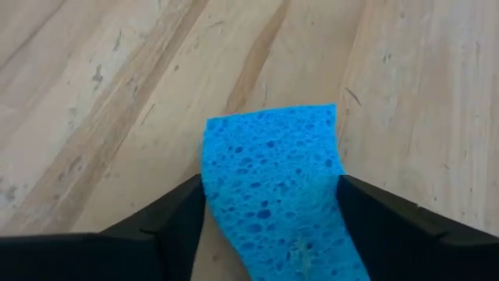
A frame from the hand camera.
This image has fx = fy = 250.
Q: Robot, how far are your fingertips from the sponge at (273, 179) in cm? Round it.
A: About 1 cm.
